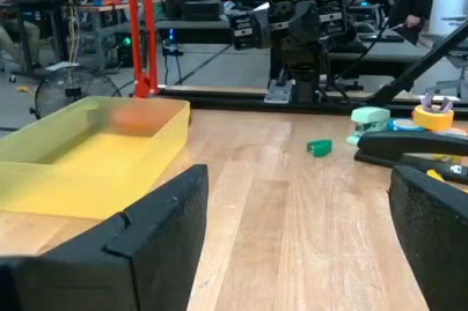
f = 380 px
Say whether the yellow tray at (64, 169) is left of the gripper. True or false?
true

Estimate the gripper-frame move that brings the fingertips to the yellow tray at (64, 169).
left 0.218 m, down 0.136 m, forward 0.251 m

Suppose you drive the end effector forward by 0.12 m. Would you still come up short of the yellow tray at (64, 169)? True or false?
true

